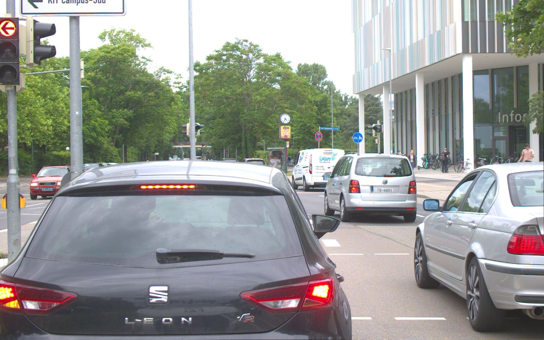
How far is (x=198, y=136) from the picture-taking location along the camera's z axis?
42.2 m

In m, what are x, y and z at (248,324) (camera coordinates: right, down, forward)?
(-0.09, 0.66, 4.09)

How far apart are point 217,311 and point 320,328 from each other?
1.58ft

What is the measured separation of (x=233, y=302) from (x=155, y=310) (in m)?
0.35

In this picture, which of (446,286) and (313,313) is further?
(446,286)

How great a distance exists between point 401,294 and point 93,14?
26.2ft

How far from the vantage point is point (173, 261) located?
4.13 metres

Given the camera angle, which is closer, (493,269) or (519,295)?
(519,295)

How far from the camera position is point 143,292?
406 cm

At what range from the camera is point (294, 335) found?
415cm

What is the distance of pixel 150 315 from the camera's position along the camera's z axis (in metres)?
4.05

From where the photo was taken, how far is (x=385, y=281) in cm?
1163

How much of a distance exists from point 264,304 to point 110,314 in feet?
2.12

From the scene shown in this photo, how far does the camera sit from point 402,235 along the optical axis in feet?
61.0

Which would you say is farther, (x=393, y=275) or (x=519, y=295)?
(x=393, y=275)

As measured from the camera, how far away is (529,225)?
7.08 m

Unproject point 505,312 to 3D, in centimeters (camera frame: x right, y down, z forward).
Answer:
(178, 109, 734)

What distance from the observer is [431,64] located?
7615 cm

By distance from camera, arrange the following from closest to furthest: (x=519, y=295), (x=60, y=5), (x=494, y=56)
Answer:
(x=519, y=295)
(x=60, y=5)
(x=494, y=56)

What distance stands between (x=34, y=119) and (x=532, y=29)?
2130 inches

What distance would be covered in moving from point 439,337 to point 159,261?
177 inches

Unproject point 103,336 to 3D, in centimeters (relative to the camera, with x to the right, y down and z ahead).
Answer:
(-69, 70, 403)

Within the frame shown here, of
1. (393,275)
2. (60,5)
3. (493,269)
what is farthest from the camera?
(60,5)
